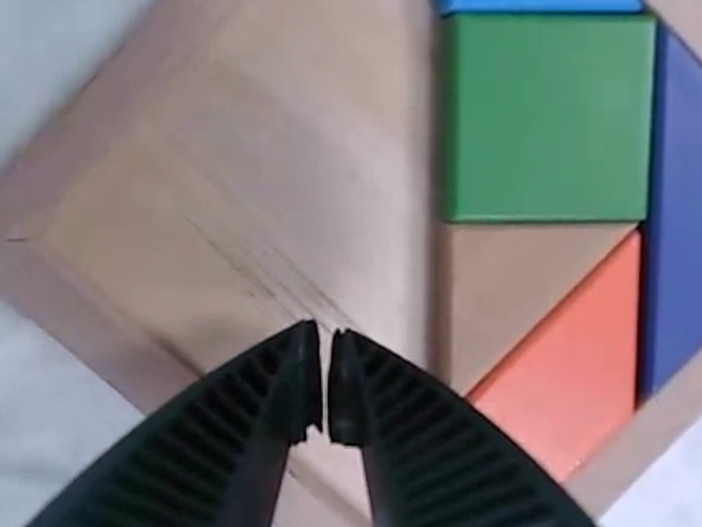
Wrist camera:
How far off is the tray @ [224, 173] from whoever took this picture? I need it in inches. About 5.2 in from the camera.
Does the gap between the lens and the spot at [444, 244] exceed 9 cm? Yes.
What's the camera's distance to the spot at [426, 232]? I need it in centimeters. I'd say 13.6 cm.
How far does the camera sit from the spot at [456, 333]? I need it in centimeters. 13.2 cm from the camera.
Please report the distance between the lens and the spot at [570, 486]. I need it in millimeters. The depth is 138 mm.
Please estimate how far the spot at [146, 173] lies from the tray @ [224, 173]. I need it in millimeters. Around 13 mm, point to point.
